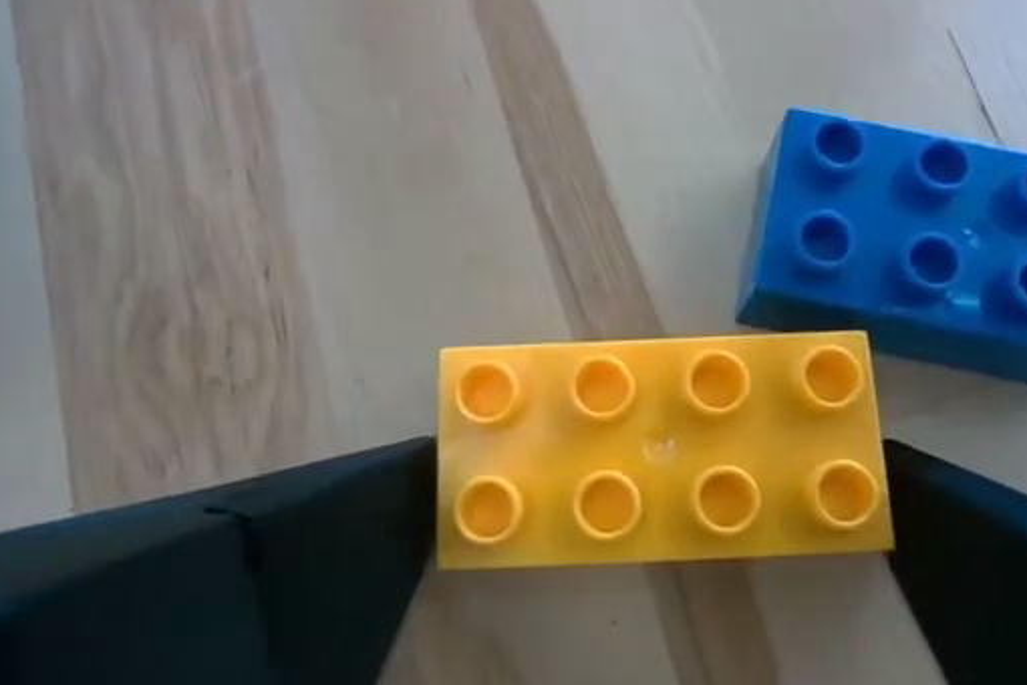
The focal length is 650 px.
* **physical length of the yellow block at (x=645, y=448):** 5.9 cm.
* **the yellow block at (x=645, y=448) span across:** 2.9 cm.
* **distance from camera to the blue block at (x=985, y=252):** 9.6 cm.
